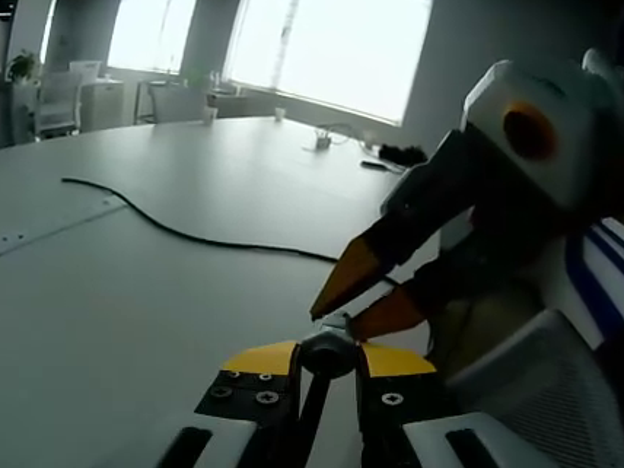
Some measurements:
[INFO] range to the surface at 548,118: 8.9 centimetres
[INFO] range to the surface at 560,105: 8.3 centimetres
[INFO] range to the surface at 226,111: 279.7 centimetres
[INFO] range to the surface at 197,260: 44.6 centimetres
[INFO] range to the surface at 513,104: 10.0 centimetres
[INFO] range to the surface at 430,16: 185.3 centimetres
